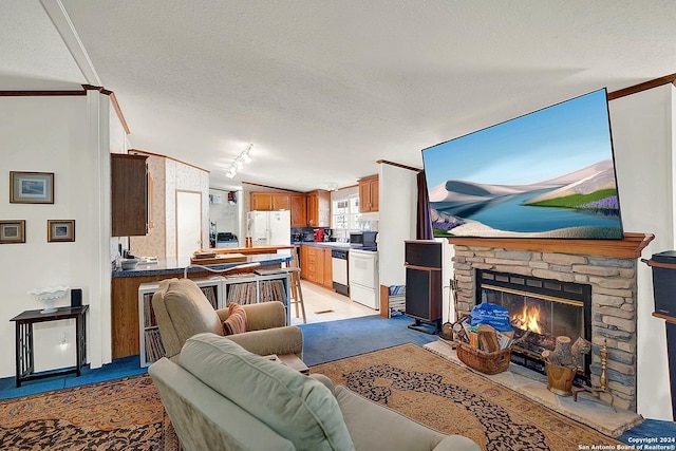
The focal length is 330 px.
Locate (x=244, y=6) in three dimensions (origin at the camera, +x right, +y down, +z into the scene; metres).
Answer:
(-0.48, -1.12, 1.67)

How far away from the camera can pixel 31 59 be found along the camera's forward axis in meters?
2.31

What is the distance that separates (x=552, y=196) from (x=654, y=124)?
701 mm

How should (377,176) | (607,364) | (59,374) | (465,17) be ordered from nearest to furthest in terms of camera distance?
(465,17) → (607,364) → (59,374) → (377,176)

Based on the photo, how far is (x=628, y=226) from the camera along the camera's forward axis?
7.35ft

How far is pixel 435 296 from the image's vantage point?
13.0 feet

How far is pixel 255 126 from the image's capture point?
3.59 meters

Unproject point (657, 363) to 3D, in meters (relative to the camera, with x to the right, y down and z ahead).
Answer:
(2.07, 0.90, 2.11)

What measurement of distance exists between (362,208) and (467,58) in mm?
3922

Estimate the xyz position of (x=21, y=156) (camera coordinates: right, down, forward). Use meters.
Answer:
(-2.72, -0.59, 2.80)

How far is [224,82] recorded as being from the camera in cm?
259

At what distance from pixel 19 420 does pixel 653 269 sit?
13.7 feet

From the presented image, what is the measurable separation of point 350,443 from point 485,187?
95.9 inches

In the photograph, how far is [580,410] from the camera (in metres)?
2.20

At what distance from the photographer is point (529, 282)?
295cm

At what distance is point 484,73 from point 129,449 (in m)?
3.13

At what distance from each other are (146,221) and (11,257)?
1047mm

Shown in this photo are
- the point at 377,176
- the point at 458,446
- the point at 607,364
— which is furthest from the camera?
the point at 377,176

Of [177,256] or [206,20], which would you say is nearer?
[206,20]

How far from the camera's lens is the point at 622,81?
2080 mm

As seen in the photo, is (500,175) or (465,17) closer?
(465,17)

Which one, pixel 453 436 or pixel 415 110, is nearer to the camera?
pixel 453 436

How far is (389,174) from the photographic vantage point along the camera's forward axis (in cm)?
466
